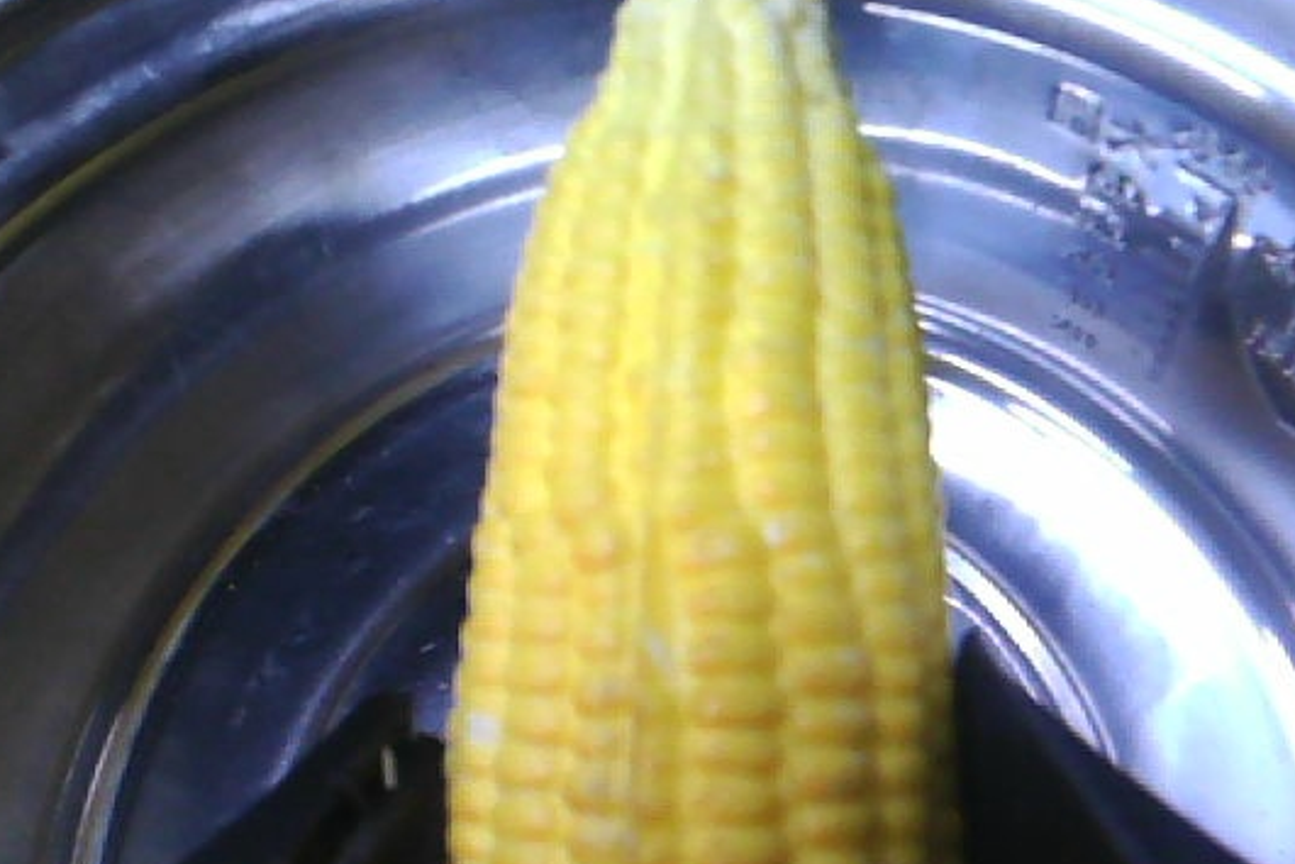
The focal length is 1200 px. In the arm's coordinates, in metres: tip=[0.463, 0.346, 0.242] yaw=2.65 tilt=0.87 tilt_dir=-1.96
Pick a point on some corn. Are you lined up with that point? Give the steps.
Corn: pixel (706, 818)
Going straight down, the gripper lands at: (693, 773)
Error right in the image ≈ 0.004 m
Error up in the image ≈ -0.010 m
Image right, in the arm's axes = (cos(yaw), sin(yaw)) = (cos(2.65), sin(2.65)) = (-0.882, 0.472)
Image up, in the arm's axes = (-sin(yaw), cos(yaw)) = (-0.472, -0.882)
Move = error right × image right + error up × image up = 0.004 × (-0.882, 0.472) + (-0.010) × (-0.472, -0.882) = (0.001, 0.011) m
Target = tip + move = (0.463, 0.346) + (0.001, 0.011) = (0.464, 0.357) m
Distance to move = √(0.001² + 0.011²) = 0.011 m
Lined up (within 0.02 m)? 0.011 < 0.02, so yes
